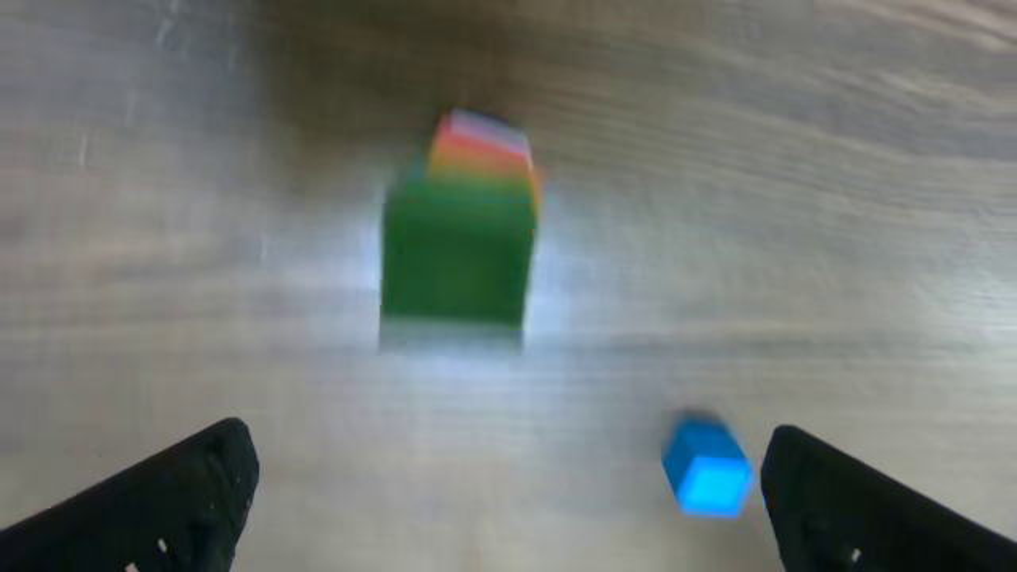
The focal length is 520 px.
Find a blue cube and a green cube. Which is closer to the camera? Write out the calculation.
Blue cube: at (703, 466), depth ≈ 21.8 cm
Green cube: at (456, 253), depth ≈ 11.3 cm
Depths: 11.3 < 21.8
Answer: green cube
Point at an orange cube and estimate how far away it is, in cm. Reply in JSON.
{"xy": [483, 151], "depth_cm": 14.3}
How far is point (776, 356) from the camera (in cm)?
22.4
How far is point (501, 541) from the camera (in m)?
0.266
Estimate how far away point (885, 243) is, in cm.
20.4
